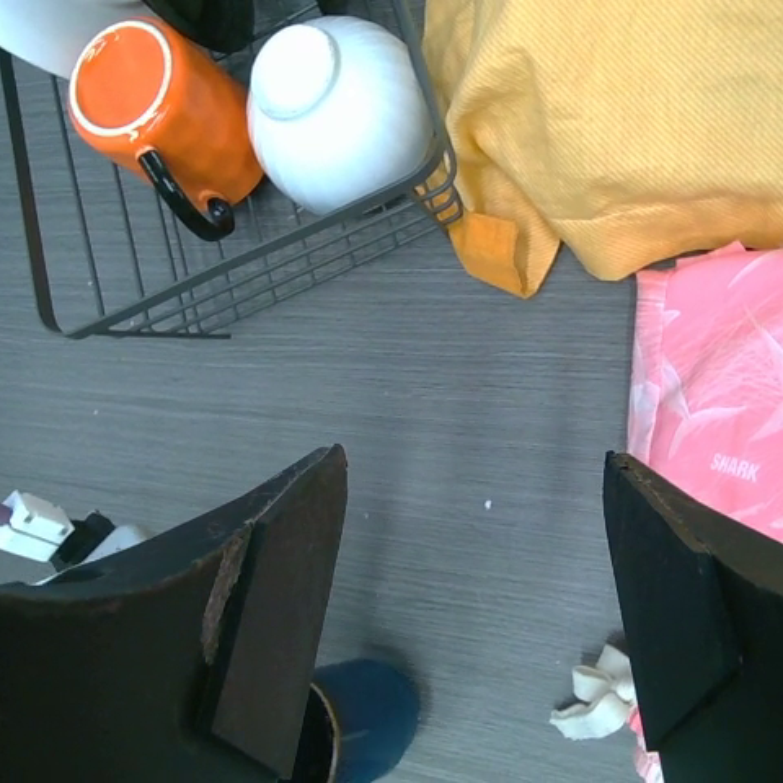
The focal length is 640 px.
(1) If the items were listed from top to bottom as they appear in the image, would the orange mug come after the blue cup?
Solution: no
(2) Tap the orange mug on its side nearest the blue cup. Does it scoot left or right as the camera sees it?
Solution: left
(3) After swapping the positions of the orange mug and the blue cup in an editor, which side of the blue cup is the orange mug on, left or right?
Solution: right
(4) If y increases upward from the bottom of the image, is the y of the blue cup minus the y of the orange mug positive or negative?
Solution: negative
